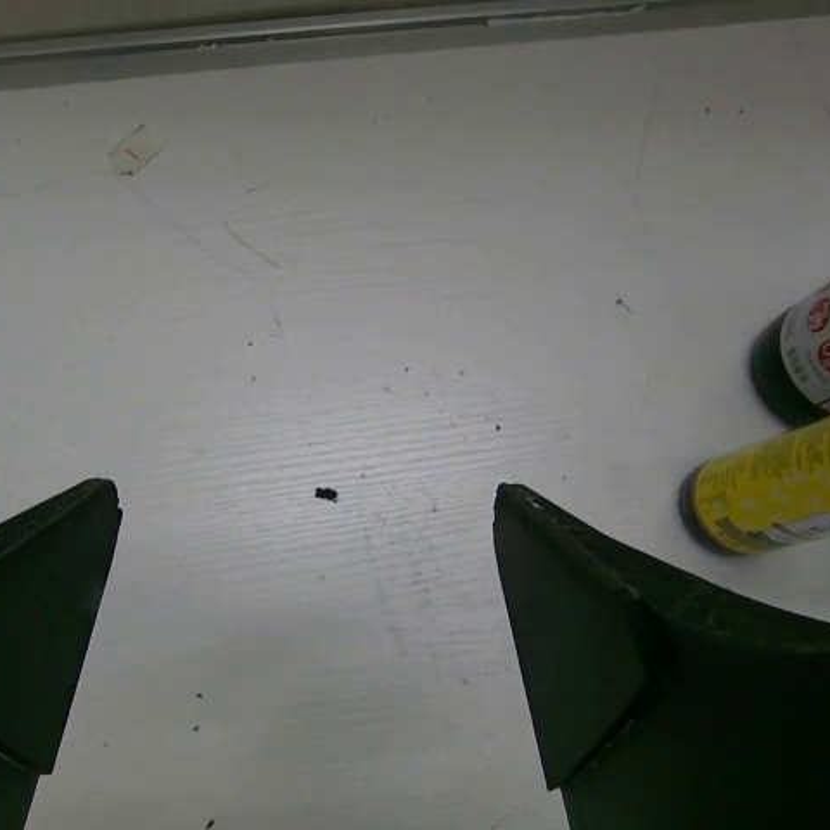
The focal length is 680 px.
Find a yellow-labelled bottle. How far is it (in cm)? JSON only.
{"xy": [813, 483], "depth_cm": 22.3}
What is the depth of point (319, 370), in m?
0.327
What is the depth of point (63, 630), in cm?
12.1
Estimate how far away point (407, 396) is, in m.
0.323
